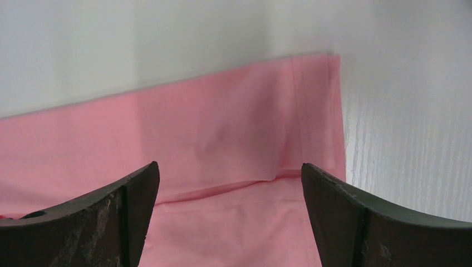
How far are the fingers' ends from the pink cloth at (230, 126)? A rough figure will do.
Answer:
2in
